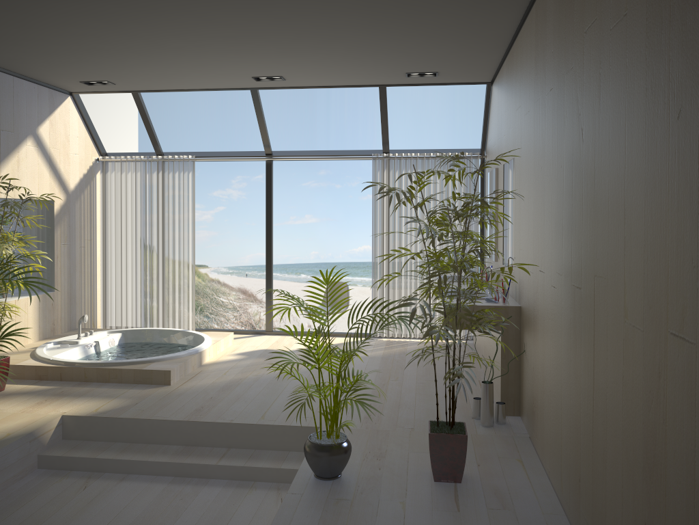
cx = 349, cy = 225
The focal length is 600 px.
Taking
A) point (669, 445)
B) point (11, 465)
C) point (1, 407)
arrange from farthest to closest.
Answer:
point (1, 407) → point (11, 465) → point (669, 445)

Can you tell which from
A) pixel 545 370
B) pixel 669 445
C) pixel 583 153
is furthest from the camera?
pixel 545 370

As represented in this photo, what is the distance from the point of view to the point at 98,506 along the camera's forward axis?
11.4ft

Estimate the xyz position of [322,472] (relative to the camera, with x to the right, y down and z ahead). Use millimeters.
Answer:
(-141, 1285, 3164)

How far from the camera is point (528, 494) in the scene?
305 centimetres

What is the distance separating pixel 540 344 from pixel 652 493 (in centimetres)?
173

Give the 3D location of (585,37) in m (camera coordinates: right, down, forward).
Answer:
(1.00, -0.79, 2.55)

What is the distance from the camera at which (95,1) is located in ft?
12.6

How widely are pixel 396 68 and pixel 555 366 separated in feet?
10.9

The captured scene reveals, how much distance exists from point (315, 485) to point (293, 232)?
46.8ft

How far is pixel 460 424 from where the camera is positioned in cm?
330

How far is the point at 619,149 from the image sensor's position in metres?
2.10

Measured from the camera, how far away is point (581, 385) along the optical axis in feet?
8.46

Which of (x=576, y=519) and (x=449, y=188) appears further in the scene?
(x=449, y=188)

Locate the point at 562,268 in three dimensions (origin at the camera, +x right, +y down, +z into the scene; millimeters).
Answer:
(1040, 208, 2946)

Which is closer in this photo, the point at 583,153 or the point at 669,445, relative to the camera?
the point at 669,445

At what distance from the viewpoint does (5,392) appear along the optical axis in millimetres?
4770

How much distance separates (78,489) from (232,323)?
13479mm

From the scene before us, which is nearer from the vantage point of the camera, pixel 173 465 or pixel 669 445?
pixel 669 445

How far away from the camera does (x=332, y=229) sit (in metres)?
17.3

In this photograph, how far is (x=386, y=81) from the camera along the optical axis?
19.9 feet

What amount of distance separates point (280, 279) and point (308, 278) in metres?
0.80

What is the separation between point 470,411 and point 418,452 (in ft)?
2.94
